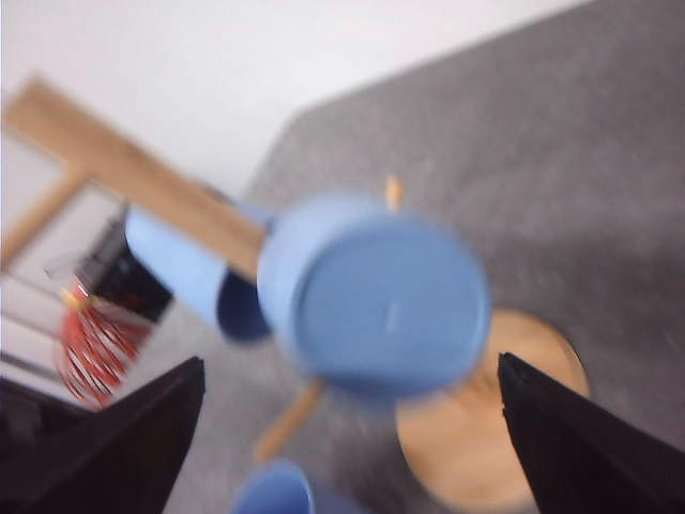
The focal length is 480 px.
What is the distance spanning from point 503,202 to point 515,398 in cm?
38.5

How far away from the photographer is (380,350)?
15.8cm

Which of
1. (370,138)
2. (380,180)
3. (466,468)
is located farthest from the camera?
(370,138)

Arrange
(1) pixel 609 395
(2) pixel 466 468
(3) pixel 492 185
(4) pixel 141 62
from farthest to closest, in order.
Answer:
(4) pixel 141 62 → (3) pixel 492 185 → (2) pixel 466 468 → (1) pixel 609 395

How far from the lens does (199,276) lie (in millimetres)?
251

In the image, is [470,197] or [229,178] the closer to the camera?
[470,197]

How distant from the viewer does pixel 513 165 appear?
19.35 inches

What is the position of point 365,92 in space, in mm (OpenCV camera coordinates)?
(24, -288, 857)

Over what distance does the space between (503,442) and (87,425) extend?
0.302 meters

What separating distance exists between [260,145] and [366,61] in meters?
0.431

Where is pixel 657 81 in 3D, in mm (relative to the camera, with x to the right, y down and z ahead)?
(267, -152, 424)

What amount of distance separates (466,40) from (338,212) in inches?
24.43

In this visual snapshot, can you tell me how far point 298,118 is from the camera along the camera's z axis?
3.359ft

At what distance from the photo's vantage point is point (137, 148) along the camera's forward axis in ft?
0.635

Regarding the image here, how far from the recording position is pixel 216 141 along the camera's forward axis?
122.4 centimetres

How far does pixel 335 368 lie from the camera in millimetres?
156

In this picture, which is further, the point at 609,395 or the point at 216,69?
the point at 216,69

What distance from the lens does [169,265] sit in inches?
10.65

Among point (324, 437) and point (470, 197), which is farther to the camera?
point (470, 197)

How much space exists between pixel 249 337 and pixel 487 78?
19.02 inches

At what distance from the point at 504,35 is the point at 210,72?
2.003 feet

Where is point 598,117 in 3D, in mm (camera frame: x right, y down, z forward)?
(228, -128, 449)

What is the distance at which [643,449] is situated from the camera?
8.0 cm
